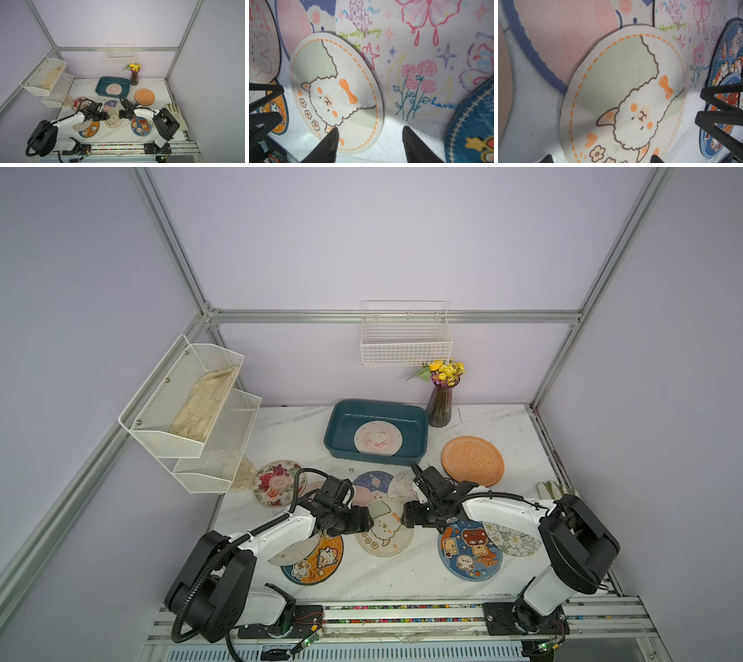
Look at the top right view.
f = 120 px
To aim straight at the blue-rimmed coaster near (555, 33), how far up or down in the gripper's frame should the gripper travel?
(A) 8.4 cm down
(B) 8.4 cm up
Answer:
B
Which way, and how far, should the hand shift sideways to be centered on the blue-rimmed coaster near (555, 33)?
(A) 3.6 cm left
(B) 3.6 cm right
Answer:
A
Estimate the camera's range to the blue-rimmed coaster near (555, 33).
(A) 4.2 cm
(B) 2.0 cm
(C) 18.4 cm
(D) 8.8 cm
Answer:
D
